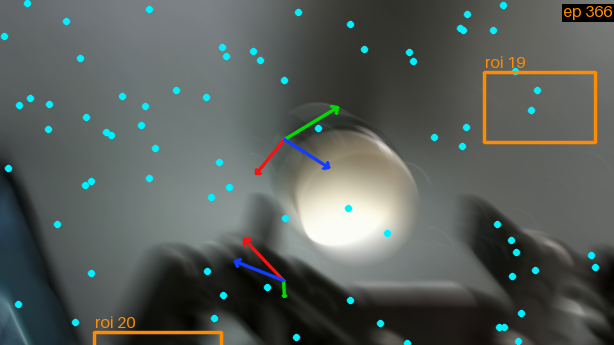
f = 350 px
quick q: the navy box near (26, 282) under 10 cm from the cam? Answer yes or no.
no
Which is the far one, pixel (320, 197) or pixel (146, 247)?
pixel (146, 247)
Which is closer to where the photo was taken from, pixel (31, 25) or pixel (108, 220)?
pixel (31, 25)
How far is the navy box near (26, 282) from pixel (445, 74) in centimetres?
approx. 34.8 cm
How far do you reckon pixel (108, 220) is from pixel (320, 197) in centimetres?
approx. 20.7 cm
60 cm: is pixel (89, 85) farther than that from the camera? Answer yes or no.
no
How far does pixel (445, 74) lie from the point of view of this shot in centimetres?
approx. 25.7 cm
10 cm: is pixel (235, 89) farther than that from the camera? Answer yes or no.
yes
